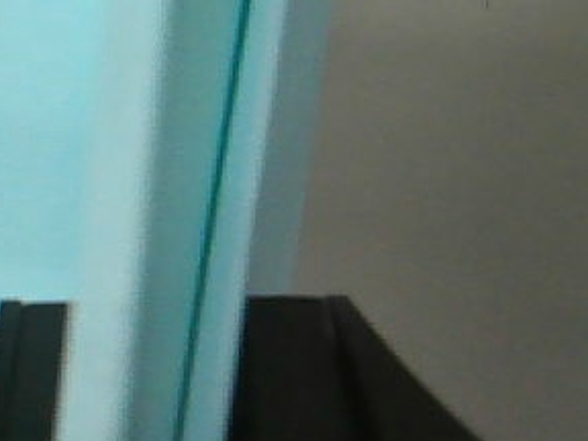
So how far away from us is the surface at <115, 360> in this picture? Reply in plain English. The surface at <115, 360> lies at roughly 7.7 cm from the camera.
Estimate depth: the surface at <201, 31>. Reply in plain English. The surface at <201, 31> is at a depth of 9.0 cm.
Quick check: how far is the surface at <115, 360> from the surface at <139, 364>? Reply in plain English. The distance separating the surface at <115, 360> and the surface at <139, 364> is roughly 0.4 cm.
